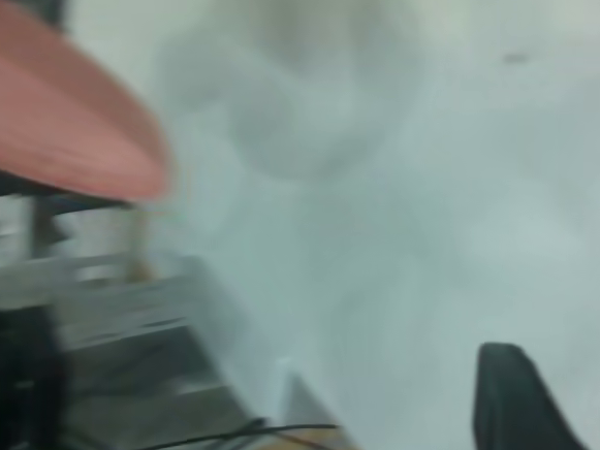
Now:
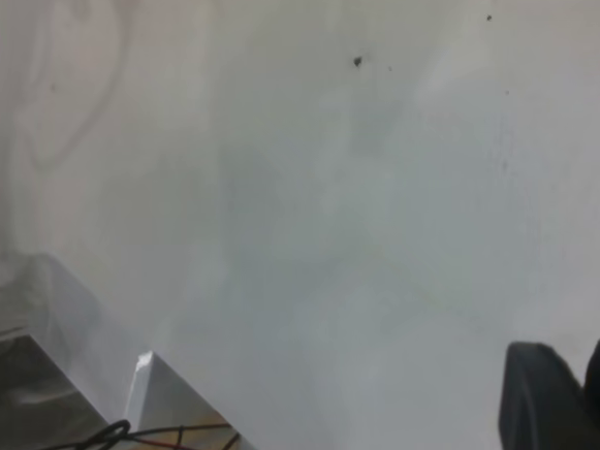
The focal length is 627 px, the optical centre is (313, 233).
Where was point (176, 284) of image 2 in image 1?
[318, 290]
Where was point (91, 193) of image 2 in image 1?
[242, 195]
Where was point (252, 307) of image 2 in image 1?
[393, 320]
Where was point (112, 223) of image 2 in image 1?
[260, 225]
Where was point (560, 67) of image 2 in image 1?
out of view
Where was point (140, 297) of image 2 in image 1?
[285, 300]
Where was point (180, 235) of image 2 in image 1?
[323, 241]
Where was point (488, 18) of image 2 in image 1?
out of view
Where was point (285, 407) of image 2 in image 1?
[426, 432]
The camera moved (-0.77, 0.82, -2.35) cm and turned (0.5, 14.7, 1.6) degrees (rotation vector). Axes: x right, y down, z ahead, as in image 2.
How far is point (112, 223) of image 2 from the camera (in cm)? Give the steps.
In image 1: (260, 225)
Lens distortion: small
Without the rotation = (260, 225) rotated by (-0.5, -14.7, -1.6) degrees = (90, 234)
Parallax in x = 90 - 112 = -22 px
Pixels from centre = 90 - 313 = -223 px
Depth = (focal length * move right - pixels from centre * move ahead) / parallax = (627 * (-0.77) - (-223) * (-2.35)) / (-22) = (-482.79 - 524.05) / (-22) = -1006.84 / (-22) = 45.8 cm
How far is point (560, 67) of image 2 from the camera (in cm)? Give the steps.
In image 1: out of view, so can't triangulate
Depth ≈ 24.2 cm
